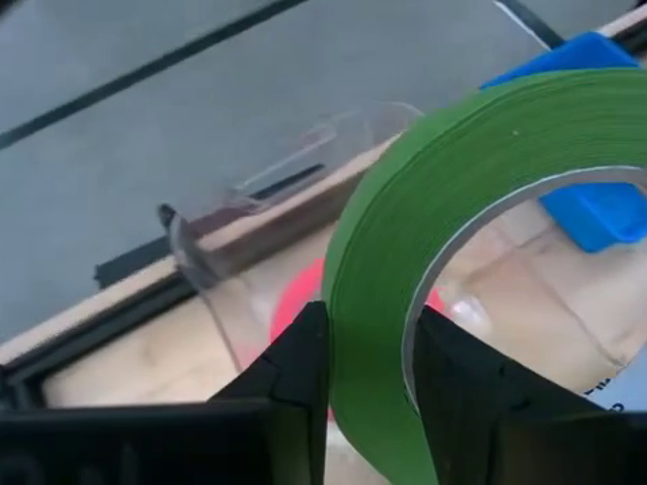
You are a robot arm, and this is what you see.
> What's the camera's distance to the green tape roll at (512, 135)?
approx. 3.6 in
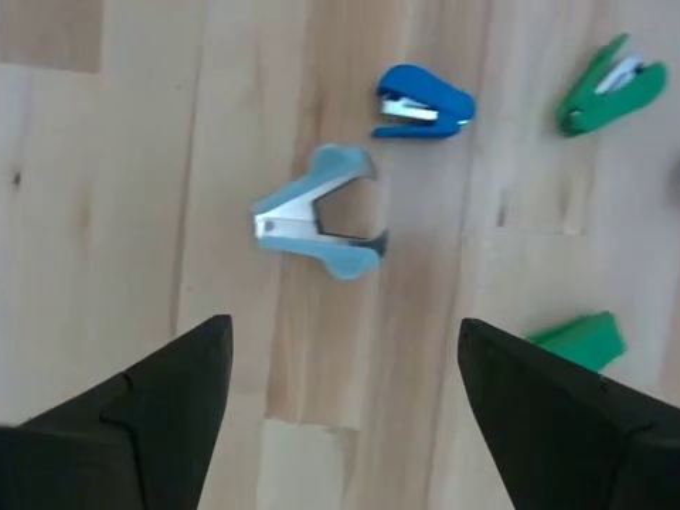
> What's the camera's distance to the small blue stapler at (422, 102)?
approx. 7.3 in
